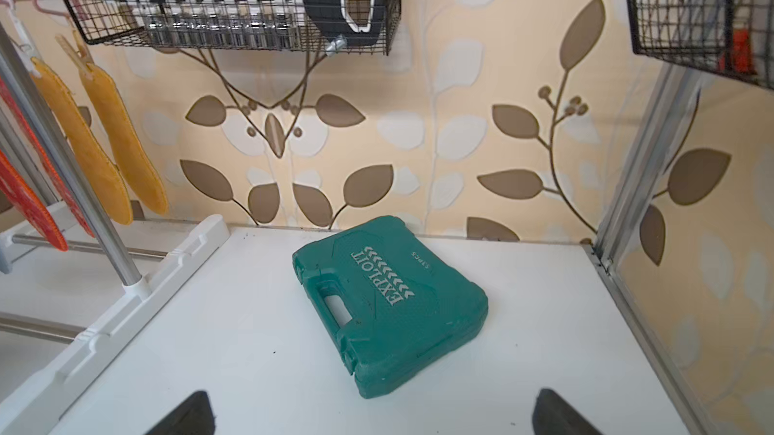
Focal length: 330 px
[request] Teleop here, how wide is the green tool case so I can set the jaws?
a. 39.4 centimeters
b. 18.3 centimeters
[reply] b
